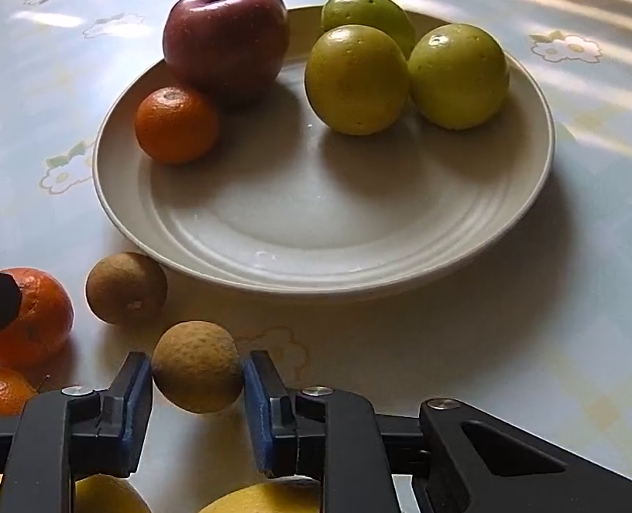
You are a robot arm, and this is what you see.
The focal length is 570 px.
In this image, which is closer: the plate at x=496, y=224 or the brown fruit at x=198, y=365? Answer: The brown fruit.
